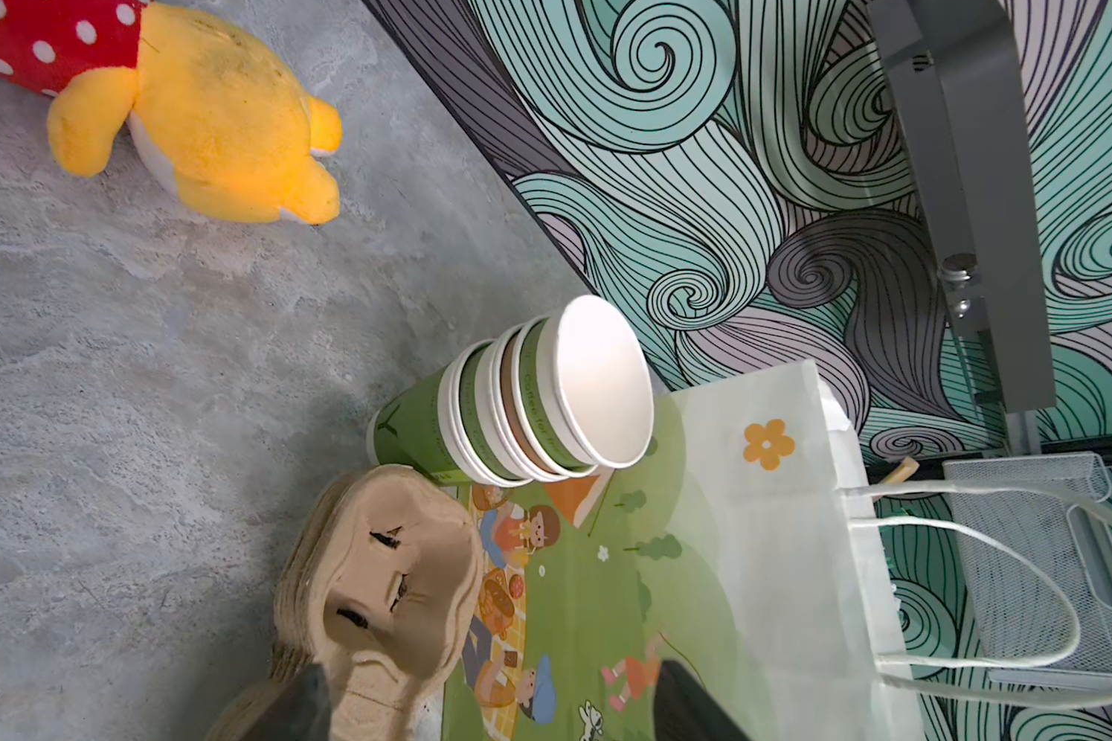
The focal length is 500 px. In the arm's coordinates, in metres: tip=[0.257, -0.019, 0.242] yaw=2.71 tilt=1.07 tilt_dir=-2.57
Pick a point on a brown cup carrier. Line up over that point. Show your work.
Brown cup carrier: at (377, 593)
Spot straight below the gripper: (152, 636)
Error right in the picture ≈ 0.106 m
Error up in the picture ≈ 0.019 m
Picture right, in the arm's axes = (cos(yaw), sin(yaw)) = (cos(2.71), sin(2.71)) = (-0.908, 0.418)
Picture up, in the arm's axes = (-sin(yaw), cos(yaw)) = (-0.418, -0.908)
Move = error right × picture right + error up × picture up = 0.106 × (-0.908, 0.418) + 0.019 × (-0.418, -0.908) = (-0.104, 0.027) m
New position = tip + move = (0.257, -0.019) + (-0.104, 0.027) = (0.153, 0.008) m
Distance to move = √((-0.104)² + 0.027²) = 0.107 m
Lined up before moving (within 0.02 m)? 0.107 ≥ 0.02, so no
